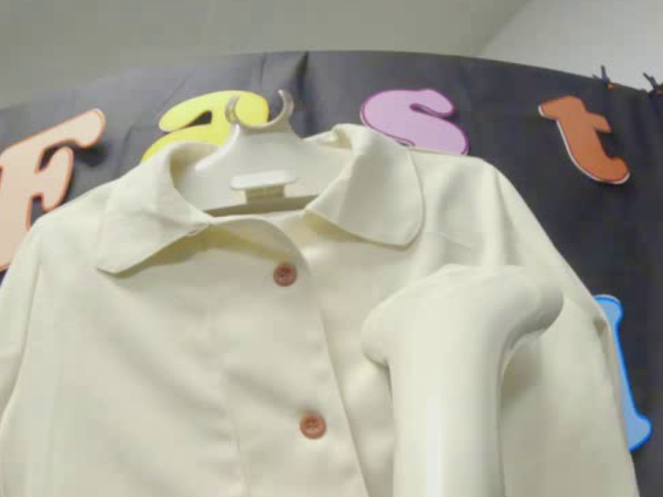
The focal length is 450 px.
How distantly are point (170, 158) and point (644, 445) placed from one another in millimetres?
756

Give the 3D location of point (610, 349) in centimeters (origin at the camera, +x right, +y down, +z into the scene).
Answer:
(19.2, 7.6, 26.1)

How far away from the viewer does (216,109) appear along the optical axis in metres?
0.804

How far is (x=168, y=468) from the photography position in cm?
20.3

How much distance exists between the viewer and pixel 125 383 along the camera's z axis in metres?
0.229

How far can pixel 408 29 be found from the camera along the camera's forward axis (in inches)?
89.97

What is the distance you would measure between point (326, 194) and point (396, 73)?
74.2 cm

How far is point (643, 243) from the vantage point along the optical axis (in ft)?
2.361

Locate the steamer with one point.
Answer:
(456, 472)

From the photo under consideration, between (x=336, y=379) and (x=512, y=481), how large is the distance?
0.399ft

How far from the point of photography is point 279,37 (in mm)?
2210

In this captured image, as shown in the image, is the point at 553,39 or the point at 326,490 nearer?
the point at 326,490

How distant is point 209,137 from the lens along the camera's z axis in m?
0.763

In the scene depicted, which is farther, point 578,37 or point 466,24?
point 466,24

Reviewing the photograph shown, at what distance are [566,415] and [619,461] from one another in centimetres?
5.1

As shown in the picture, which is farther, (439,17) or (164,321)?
(439,17)

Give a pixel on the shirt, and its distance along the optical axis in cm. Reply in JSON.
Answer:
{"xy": [175, 444], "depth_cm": 21.1}

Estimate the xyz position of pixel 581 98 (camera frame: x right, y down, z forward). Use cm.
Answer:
(56.9, -46.2, 93.9)

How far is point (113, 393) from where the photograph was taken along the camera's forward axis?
22.5cm
